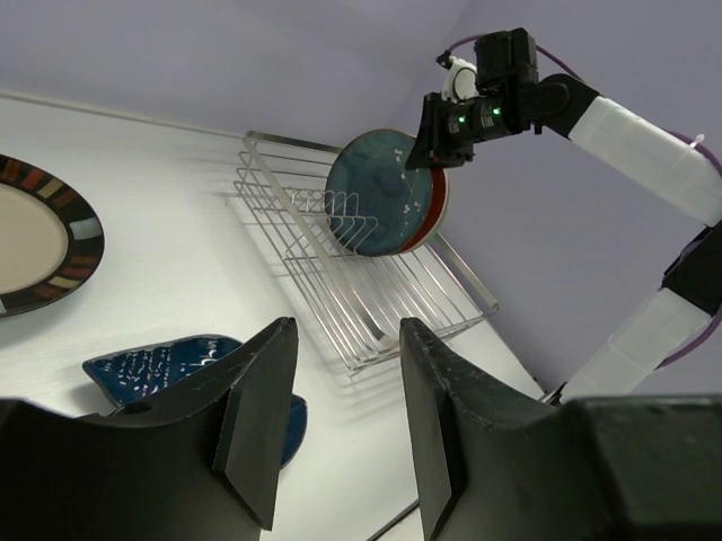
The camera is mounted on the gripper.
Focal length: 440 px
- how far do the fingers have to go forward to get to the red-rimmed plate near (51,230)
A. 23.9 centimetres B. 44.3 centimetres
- A.
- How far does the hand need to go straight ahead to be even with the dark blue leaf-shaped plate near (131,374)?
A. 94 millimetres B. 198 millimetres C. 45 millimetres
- A.
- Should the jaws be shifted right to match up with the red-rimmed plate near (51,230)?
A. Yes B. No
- B.
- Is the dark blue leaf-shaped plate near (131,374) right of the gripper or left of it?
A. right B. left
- B.
